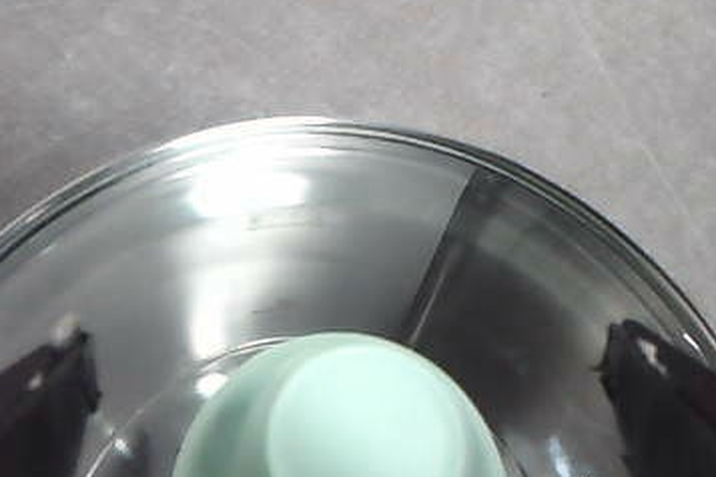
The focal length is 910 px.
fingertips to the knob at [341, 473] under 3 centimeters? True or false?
True
